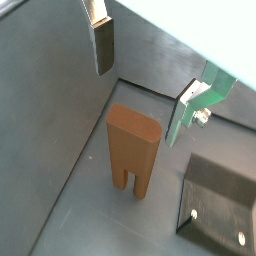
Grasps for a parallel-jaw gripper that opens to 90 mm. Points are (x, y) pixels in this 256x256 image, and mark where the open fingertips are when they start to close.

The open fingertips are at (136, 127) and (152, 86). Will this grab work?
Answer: No

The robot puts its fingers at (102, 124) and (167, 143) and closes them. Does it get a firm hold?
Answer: Yes

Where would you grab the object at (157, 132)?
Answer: [[100, 140], [164, 143]]

